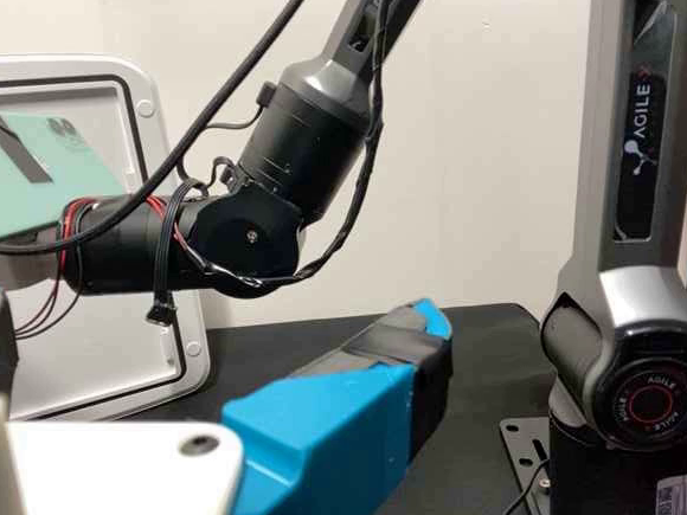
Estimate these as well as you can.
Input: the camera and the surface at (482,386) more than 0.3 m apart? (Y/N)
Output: Y
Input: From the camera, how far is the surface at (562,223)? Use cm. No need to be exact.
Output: Estimated at 74 cm.
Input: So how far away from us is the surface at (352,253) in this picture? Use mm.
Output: 740 mm from the camera.
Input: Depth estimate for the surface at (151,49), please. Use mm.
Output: Somewhere near 639 mm.
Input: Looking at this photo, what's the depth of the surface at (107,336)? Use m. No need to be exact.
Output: The depth is 0.56 m.
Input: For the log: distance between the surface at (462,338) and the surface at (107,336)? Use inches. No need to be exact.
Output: They're about 16 in apart.
